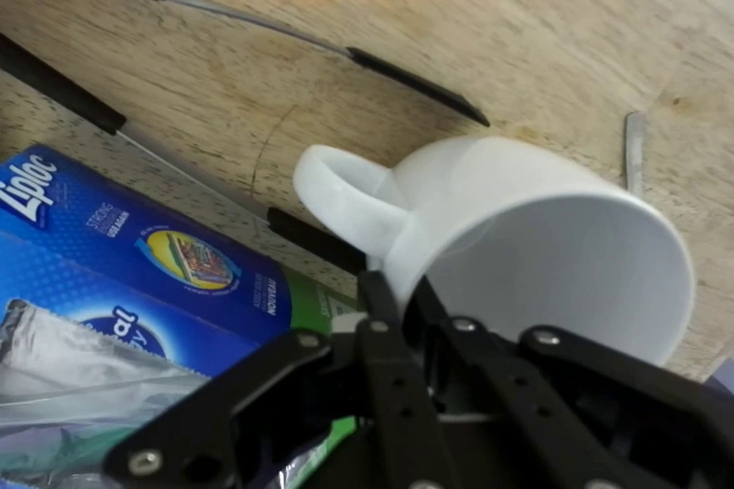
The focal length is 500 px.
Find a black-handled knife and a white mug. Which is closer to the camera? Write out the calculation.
Black-handled knife: pixel (13, 58), depth ≈ 19.3 cm
White mug: pixel (539, 248), depth ≈ 21.7 cm
Depths: 19.3 < 21.7
Closer to the camera: black-handled knife
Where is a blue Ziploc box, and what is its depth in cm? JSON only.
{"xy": [49, 238], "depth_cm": 17.5}
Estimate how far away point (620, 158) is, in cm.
24.7
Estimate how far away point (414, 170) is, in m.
0.184
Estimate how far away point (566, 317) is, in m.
0.194
